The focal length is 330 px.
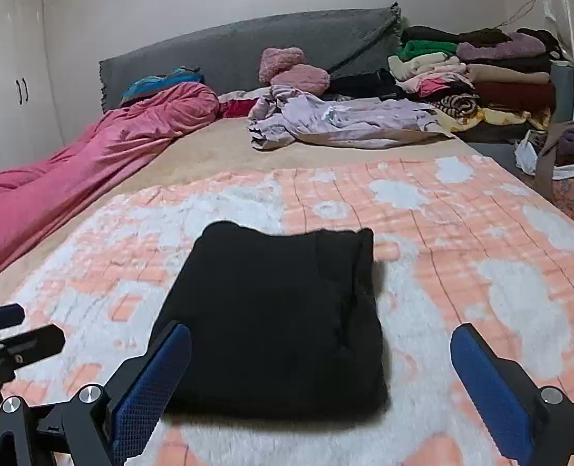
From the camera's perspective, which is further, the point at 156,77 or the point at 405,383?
the point at 156,77

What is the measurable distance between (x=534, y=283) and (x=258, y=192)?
0.49m

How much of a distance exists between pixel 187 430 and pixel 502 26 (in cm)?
248.7

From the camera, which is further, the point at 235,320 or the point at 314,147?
the point at 314,147

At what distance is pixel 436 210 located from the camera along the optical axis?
46.8cm

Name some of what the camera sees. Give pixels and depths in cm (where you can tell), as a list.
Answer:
- pink duvet (44,184)
- lilac garment (339,122)
- grey headboard (245,42): 183.9 cm

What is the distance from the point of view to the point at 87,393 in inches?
2.60

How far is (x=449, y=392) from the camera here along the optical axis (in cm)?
20.5

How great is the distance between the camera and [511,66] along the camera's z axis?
123.4cm

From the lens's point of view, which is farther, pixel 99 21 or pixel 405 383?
pixel 99 21

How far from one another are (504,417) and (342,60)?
2.08 metres

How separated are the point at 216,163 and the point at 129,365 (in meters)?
0.86

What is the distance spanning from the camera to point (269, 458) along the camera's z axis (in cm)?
19.2

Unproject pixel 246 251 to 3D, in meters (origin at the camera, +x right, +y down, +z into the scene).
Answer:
(-0.043, 0.019, 0.348)

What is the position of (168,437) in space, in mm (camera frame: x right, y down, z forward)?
(-100, 163, 210)

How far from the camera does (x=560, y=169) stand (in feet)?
3.23

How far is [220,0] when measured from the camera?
6.084 feet

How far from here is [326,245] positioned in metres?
0.33
